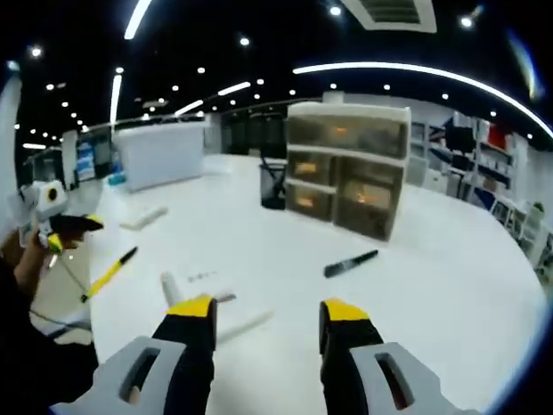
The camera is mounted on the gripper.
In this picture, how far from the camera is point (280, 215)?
39.8 cm

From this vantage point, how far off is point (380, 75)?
303.3 cm

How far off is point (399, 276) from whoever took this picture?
20.8 cm

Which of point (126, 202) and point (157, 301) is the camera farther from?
point (126, 202)

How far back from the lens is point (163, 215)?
38.8 cm

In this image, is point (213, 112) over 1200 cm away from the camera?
no

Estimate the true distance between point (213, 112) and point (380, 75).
507.8 cm

